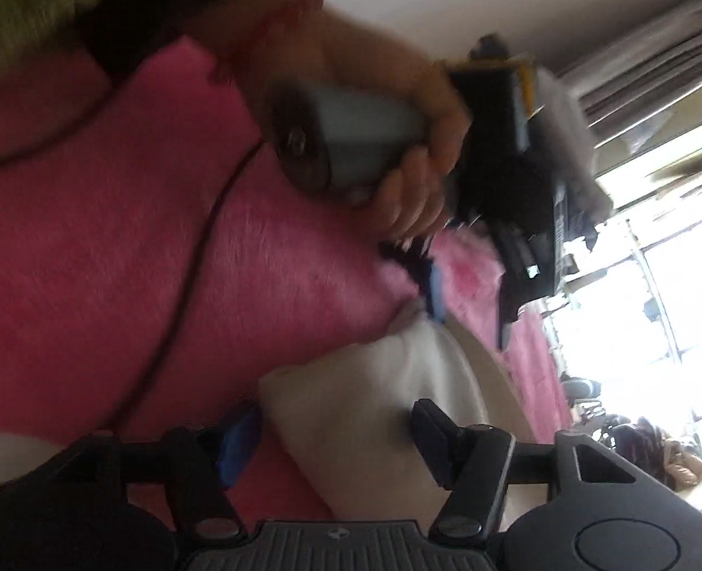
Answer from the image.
What's the as-the-crow-flies distance from the point at (629, 297) to the point at (464, 498), in millimetres? Answer: roughly 3170 millimeters
Would the point at (569, 34) be more than 3000 millimeters from the camera in this shot? Answer: no
What's the additional depth of the point at (544, 87) compared with the point at (464, 498), in millimetres? Answer: It's 298 millimeters deeper.
What's the range from the camera to the point at (691, 314), in millimetres? Answer: It's 2189 millimeters away.
i need the depth for the point at (629, 297)
I need it in millimetres. Answer: Looks like 2502 millimeters.
Depth to the point at (469, 445), please. I need it in millimetres. Answer: It's 90 millimeters away.
